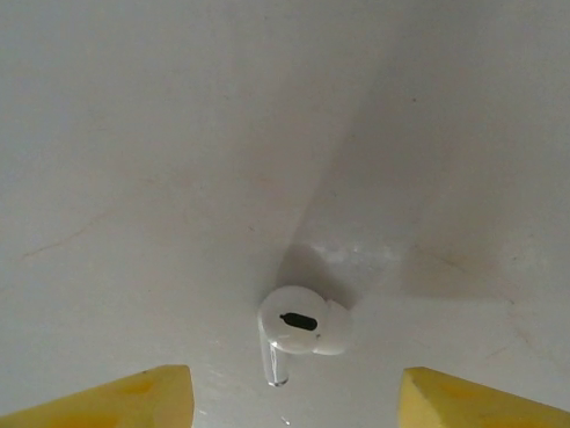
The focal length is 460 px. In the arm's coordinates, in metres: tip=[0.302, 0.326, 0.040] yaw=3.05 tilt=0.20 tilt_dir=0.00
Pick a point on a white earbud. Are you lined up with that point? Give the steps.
White earbud: pixel (300, 323)
Spot straight below the gripper: (305, 352)
Error right in the image ≈ -0.002 m
Error up in the image ≈ 0.007 m
Image right, in the arm's axes = (cos(yaw), sin(yaw)) = (cos(3.05), sin(3.05)) = (-0.996, 0.091)
Image up, in the arm's axes = (-sin(yaw), cos(yaw)) = (-0.091, -0.996)
Move = error right × image right + error up × image up = -0.002 × (-0.996, 0.091) + 0.007 × (-0.091, -0.996) = (0.001, -0.007) m
Goal = tip + move = (0.302, 0.326) + (0.001, -0.007) = (0.303, 0.319) m
Distance to move = √(0.001² + (-0.007)²) = 0.007 m
Lined up (within 0.02 m)? 0.007 < 0.02, so yes
